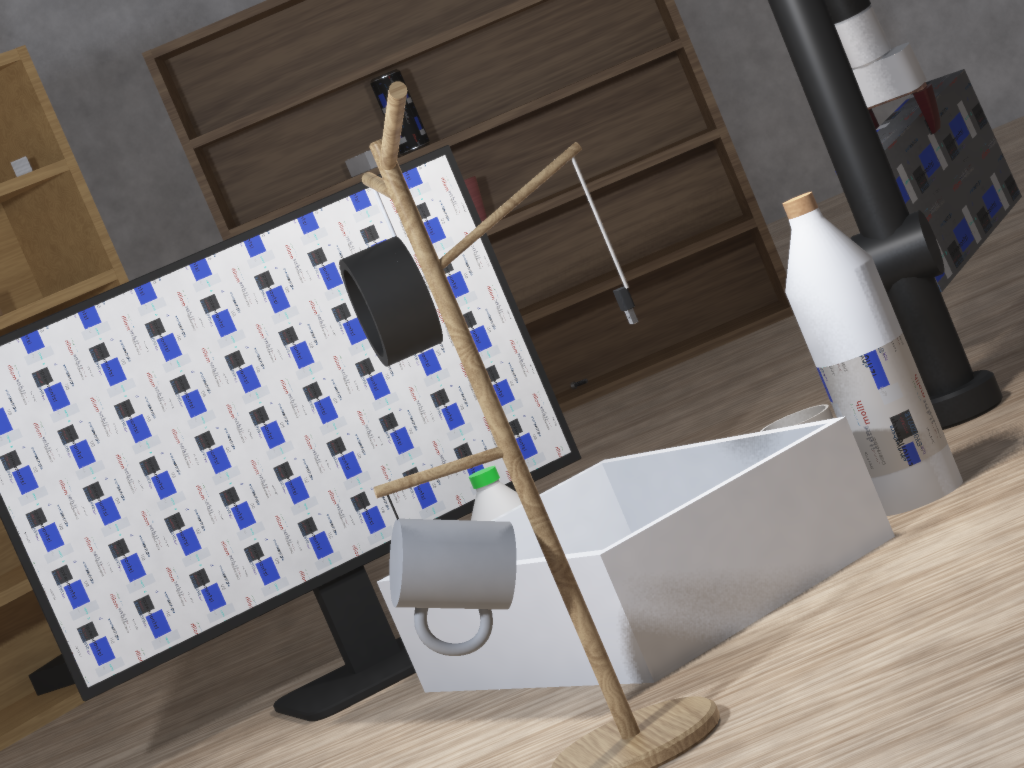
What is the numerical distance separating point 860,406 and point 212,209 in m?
1.905

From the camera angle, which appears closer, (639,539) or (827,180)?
(639,539)

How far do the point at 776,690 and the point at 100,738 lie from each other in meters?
1.238

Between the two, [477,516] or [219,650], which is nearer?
[477,516]

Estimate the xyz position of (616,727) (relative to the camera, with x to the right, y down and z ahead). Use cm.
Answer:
(8.3, 27.2, 200.0)

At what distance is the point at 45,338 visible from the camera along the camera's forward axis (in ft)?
8.378

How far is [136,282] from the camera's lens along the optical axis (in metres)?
2.590

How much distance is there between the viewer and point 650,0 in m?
4.204

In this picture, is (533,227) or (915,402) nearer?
(915,402)

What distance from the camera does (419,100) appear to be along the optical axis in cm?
421.2

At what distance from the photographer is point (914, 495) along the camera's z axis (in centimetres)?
237.7

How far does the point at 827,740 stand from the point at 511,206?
1.541 feet

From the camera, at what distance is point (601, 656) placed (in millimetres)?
1946

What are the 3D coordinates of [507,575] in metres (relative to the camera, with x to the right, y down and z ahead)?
(-0.003, 0.144, 1.901)

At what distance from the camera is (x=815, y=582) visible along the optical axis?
225.2 cm

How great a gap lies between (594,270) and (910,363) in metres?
1.887

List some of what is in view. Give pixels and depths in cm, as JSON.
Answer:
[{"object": "monitor", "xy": [253, 440], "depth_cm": 262.6}, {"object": "USB stick", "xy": [626, 303], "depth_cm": 195.1}]

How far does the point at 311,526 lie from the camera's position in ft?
8.676
